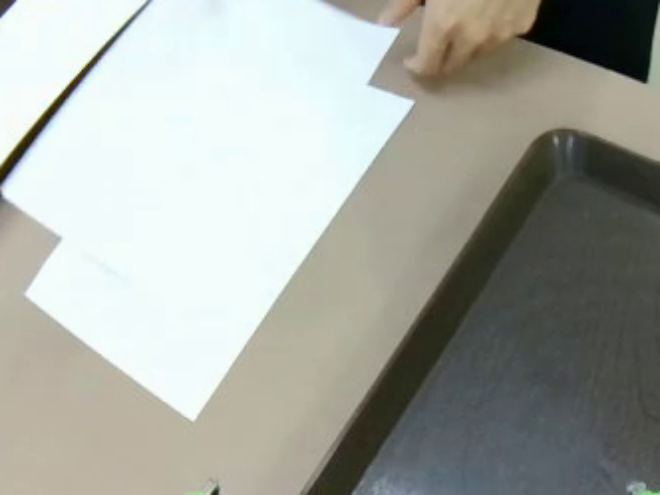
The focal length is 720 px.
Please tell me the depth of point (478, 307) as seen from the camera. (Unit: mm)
about 457 millimeters

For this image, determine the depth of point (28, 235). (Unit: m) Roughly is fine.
about 0.61 meters

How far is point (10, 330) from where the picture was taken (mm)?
about 565 millimeters

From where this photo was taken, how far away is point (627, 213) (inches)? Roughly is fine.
about 18 inches

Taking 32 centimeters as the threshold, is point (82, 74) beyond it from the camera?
yes

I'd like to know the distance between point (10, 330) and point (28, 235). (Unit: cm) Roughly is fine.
about 9 centimeters

